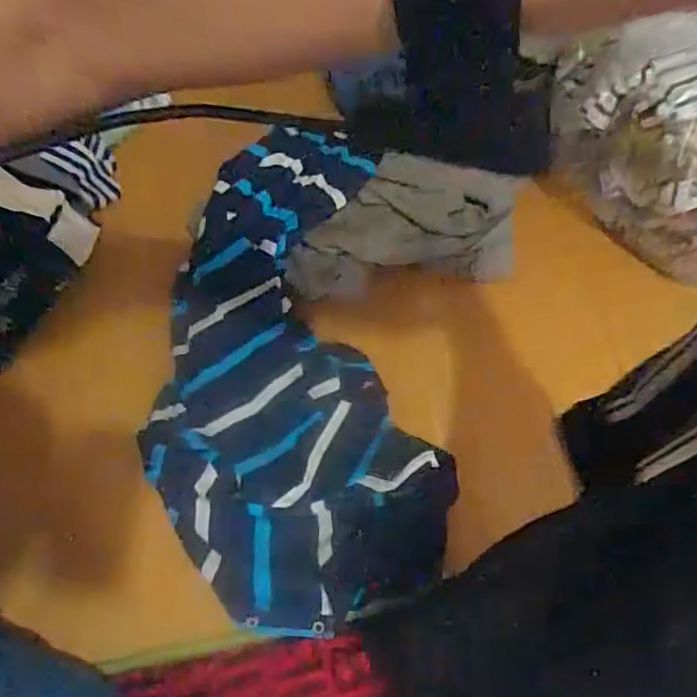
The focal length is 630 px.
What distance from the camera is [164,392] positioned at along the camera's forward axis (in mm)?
630

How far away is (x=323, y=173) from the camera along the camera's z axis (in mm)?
685

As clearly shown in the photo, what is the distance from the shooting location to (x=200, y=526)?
0.573m

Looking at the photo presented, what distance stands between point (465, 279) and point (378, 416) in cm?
18.4

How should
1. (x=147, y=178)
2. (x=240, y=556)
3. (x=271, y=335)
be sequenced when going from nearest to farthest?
(x=240, y=556)
(x=271, y=335)
(x=147, y=178)

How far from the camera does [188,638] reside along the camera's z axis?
54.4cm

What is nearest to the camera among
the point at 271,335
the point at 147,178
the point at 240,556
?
the point at 240,556

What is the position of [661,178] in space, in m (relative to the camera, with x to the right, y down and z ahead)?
(0.314, -0.171, 0.634)

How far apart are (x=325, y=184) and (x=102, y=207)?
0.276 m

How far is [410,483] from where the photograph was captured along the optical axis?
1.893 ft

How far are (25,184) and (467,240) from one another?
18.38 inches

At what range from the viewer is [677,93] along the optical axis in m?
0.617

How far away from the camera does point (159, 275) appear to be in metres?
0.676

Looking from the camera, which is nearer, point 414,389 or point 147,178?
point 414,389

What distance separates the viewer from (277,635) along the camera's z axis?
0.545 m

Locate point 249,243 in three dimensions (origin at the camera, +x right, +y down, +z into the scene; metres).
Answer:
(-0.104, -0.111, 0.666)

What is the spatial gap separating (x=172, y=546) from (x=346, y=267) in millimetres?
325

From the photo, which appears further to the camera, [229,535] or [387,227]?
[387,227]

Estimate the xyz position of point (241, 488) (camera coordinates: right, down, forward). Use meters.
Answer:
(-0.099, 0.129, 0.581)

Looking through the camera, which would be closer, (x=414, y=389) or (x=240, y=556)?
(x=240, y=556)

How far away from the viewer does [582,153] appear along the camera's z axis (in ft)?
2.238

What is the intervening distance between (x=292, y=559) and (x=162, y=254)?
0.343 meters

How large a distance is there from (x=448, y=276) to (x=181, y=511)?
36.0 centimetres
